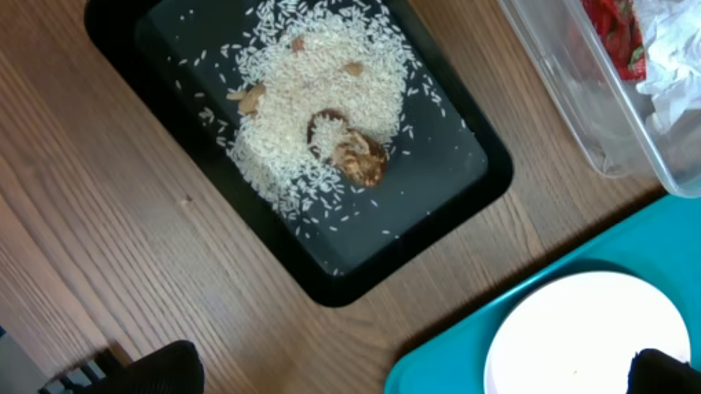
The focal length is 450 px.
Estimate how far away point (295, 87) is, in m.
0.333
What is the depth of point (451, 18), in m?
0.341
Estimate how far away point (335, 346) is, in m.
0.391
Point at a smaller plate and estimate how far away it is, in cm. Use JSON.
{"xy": [573, 335], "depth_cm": 40.3}
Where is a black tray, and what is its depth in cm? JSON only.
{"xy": [165, 11], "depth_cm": 32.1}
